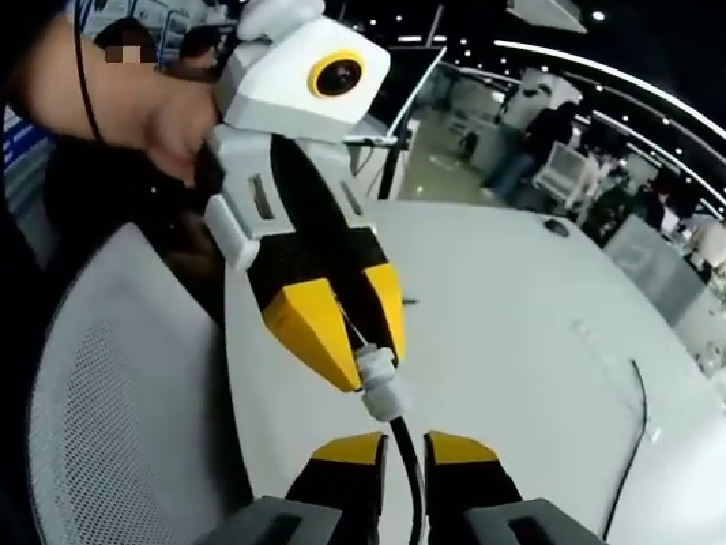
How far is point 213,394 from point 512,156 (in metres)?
3.644

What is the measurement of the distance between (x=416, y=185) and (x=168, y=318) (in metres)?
2.804

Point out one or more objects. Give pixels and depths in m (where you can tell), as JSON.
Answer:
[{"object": "mesh chair", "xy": [124, 417]}, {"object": "thin black cable", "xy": [416, 496]}, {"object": "gland", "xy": [382, 388], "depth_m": 0.109}]

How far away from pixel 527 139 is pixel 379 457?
11.758ft

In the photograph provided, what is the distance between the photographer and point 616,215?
5.645ft

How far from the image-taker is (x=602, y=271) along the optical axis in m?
0.690

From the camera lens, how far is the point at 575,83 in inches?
112.27

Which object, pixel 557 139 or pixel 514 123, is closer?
pixel 557 139

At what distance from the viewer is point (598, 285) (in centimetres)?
60.8

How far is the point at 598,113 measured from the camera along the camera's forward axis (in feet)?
9.181

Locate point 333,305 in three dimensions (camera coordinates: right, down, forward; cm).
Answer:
(-1.2, 1.3, 11.1)

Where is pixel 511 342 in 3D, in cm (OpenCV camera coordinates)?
(22.6, 10.6, 39.0)

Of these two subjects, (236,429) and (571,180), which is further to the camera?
(571,180)

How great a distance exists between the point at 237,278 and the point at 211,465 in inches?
10.29

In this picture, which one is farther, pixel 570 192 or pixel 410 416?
pixel 570 192

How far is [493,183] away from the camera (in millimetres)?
3231

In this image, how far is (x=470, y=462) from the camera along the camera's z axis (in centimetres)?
7.0

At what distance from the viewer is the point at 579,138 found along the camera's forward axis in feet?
7.908
